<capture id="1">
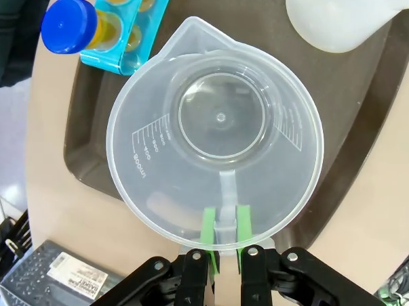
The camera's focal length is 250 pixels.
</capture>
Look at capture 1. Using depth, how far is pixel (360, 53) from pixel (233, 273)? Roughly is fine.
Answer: 306 millimeters
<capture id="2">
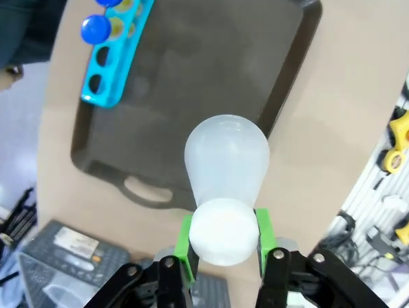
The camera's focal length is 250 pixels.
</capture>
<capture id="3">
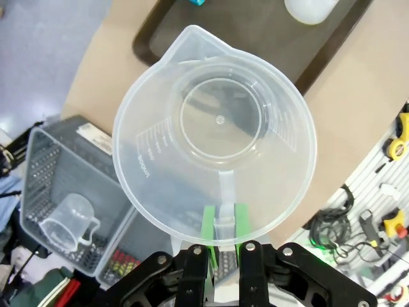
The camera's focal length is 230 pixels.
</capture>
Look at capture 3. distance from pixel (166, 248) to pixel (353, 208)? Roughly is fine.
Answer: 593 millimeters
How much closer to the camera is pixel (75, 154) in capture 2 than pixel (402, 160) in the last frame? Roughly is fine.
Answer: 172 millimeters
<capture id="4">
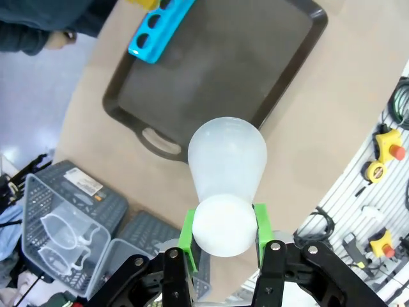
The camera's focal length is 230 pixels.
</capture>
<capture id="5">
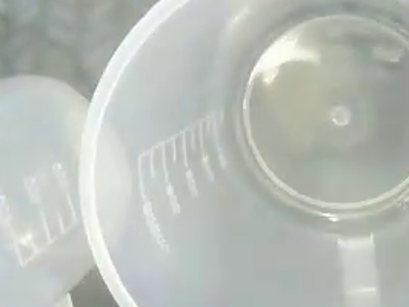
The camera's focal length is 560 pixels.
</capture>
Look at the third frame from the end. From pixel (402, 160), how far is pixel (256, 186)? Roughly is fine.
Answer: 722 millimeters
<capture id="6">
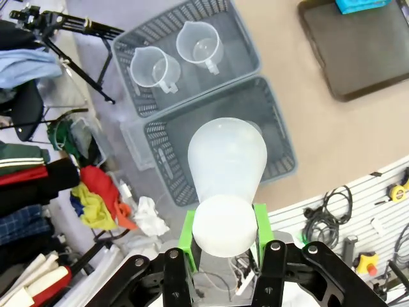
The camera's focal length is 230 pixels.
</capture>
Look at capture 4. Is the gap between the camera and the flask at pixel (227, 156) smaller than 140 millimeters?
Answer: no
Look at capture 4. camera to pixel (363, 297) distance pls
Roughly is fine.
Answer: 61 millimeters
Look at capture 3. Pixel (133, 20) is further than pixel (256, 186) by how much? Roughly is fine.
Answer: 200 millimeters
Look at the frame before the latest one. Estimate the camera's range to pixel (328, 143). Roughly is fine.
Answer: 198 millimeters
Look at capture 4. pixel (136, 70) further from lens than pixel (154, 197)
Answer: no
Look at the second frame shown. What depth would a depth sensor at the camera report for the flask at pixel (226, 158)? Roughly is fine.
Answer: 184 millimeters
